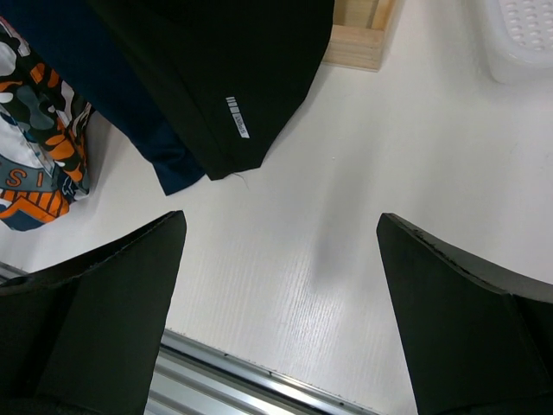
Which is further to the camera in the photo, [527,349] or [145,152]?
[145,152]

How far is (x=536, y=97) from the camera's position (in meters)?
0.35

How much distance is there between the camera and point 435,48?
0.39 meters

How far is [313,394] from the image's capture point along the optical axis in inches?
13.31

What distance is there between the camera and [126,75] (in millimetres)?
302

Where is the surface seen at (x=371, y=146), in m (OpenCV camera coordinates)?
(0.104, -0.051, 0.385)

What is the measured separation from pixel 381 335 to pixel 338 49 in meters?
0.31

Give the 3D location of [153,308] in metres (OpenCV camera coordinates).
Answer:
(-0.044, 0.041, 0.117)

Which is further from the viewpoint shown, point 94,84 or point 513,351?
point 94,84

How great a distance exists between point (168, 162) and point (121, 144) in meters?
0.11

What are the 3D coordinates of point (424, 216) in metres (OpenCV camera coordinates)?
(0.153, 0.027, 0.355)

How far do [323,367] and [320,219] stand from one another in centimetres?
15.7

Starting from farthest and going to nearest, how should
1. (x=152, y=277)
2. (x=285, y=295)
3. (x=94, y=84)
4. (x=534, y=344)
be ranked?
(x=285, y=295)
(x=94, y=84)
(x=152, y=277)
(x=534, y=344)

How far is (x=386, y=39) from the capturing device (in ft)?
1.32

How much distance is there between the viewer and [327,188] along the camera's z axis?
386 mm

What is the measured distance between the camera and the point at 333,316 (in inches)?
13.86

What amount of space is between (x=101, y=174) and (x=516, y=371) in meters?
0.49

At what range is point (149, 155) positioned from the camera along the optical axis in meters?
0.39

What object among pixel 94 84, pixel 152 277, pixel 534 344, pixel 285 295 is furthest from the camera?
pixel 285 295

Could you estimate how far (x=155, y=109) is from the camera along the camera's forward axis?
0.35m

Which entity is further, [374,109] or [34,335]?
[374,109]

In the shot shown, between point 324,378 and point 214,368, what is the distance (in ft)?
0.40
